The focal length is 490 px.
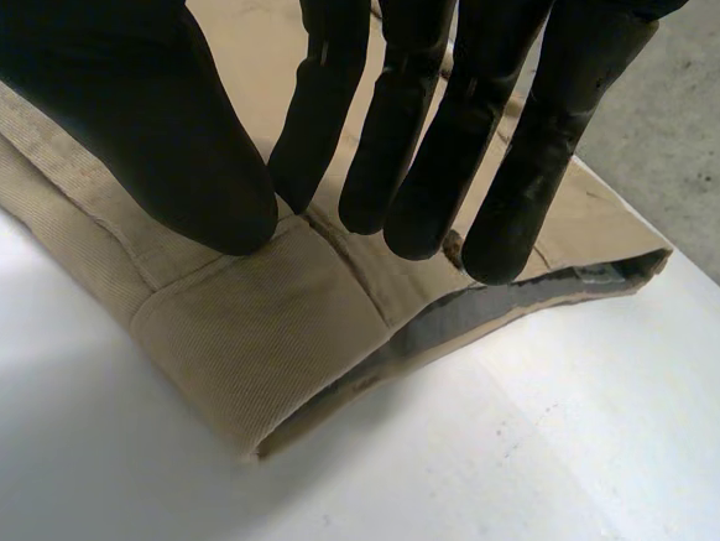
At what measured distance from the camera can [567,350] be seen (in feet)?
1.183

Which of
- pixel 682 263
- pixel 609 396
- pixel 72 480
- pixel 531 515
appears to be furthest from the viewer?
pixel 682 263

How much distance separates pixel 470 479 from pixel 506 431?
0.146 ft

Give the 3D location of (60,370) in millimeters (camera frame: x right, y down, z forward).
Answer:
(-130, 43, 206)

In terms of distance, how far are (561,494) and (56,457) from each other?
25.7 cm

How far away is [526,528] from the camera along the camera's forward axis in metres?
0.255

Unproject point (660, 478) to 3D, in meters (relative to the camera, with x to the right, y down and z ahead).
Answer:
(0.195, 0.135, 0.321)

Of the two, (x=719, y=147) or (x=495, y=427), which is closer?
(x=495, y=427)

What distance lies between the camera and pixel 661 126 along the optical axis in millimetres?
606

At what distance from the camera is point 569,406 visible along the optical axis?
326 mm

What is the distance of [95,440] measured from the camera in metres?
0.197

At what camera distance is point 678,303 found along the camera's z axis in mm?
495

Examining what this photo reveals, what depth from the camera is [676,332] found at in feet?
1.480

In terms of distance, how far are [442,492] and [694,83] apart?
23.06 inches

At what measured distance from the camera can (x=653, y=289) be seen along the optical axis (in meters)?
0.492

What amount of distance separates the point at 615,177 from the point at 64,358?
2.154ft

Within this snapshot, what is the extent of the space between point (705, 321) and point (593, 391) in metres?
0.242

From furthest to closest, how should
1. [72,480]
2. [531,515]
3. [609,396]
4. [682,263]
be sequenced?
[682,263] > [609,396] > [531,515] > [72,480]

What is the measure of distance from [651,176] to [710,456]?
382mm

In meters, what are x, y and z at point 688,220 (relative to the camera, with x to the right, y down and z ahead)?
(0.402, -0.061, 0.604)

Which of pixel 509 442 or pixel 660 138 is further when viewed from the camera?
pixel 660 138

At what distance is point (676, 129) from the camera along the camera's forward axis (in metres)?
0.597

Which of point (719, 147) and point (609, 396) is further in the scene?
point (719, 147)
